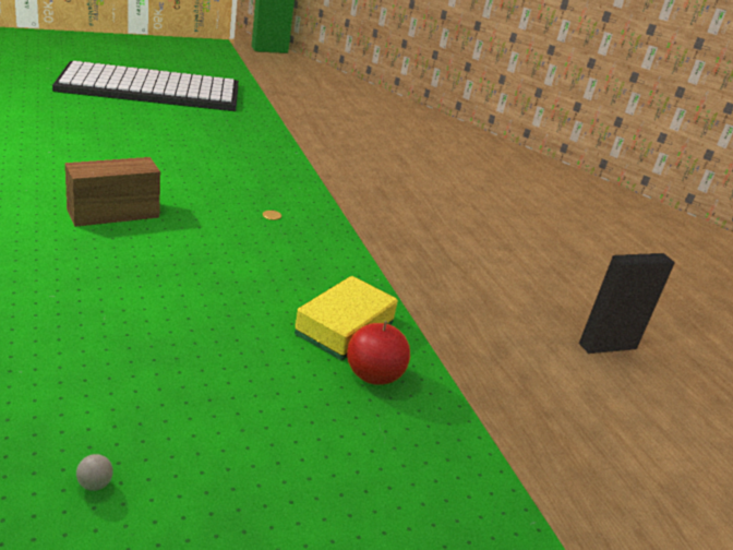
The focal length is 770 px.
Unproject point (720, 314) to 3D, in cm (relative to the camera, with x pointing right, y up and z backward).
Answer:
(108.8, -12.2, -242.3)

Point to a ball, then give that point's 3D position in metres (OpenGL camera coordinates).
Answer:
(94,473), at (-0.201, -0.147, -0.557)

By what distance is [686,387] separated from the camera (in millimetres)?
2057

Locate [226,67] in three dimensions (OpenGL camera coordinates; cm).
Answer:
(-27.5, 40.7, -148.7)

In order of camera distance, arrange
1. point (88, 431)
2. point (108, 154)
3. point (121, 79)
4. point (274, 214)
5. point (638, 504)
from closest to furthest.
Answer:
point (88, 431)
point (274, 214)
point (108, 154)
point (121, 79)
point (638, 504)

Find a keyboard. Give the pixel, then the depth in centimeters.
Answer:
(147, 85), 128.2 centimeters

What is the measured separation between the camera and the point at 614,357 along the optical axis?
2122mm

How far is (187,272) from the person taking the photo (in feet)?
2.780

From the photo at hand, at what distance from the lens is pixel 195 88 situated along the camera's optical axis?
130.8cm

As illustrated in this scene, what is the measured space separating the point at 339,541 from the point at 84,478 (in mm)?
195

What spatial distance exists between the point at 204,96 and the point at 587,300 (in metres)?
1.482

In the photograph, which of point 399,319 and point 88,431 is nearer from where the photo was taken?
point 88,431

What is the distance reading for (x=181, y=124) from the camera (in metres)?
1.204

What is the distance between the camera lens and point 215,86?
4.366 ft

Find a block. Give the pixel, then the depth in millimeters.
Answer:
(112, 191), 890 millimeters

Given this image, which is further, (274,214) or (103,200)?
(274,214)

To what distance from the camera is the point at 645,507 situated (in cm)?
165.4

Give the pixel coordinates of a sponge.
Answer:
[343, 315]

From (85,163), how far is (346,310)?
375 millimetres

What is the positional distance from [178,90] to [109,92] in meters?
0.113

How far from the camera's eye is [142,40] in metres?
1.547
